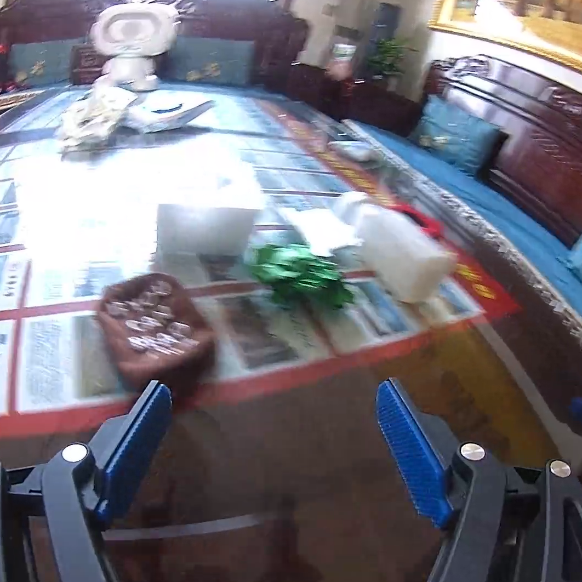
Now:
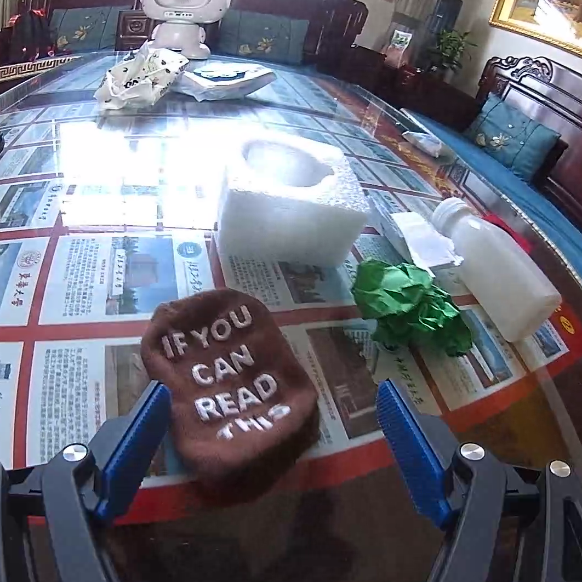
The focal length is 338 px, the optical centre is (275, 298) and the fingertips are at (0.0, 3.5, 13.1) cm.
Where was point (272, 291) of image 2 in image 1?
[194, 275]
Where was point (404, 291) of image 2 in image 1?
[288, 263]
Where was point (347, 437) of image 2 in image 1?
[243, 368]
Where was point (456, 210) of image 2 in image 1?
[353, 201]
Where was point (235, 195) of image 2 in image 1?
[161, 207]
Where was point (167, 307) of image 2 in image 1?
[111, 286]
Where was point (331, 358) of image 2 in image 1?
[234, 317]
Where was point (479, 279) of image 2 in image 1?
[376, 255]
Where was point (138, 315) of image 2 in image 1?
[97, 296]
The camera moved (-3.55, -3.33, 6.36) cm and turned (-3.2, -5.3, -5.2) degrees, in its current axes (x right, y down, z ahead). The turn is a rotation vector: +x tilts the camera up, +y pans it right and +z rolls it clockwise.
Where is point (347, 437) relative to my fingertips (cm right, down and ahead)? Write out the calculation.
Same point in image 1: (243, 368)
Lens distortion: too large to triangulate
Estimated depth ~ 14.4 cm
Right of the camera ~ 3.3 cm
Down from the camera ~ 6.4 cm
Offset = (right, down, depth) - fingertips = (3.3, 6.4, 14.4) - (0.0, 3.5, 13.1) = (3.3, 2.9, 1.3) cm
Between the fingers? no
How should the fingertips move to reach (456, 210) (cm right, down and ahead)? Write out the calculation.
Same point in image 1: (353, 201)
Lens distortion: too large to triangulate
Estimated depth ~ 25.9 cm
Right of the camera ~ 15.9 cm
Down from the camera ~ -7.7 cm
Offset = (right, down, depth) - fingertips = (15.9, -7.7, 25.9) - (0.0, 3.5, 13.1) = (15.9, -11.2, 12.8) cm
Between the fingers? no
